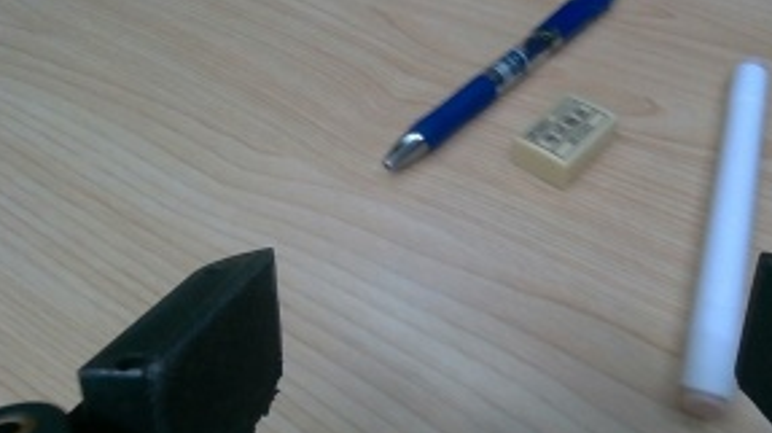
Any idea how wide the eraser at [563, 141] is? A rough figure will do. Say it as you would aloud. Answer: two centimetres
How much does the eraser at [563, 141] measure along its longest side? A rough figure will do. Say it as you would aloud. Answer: three centimetres
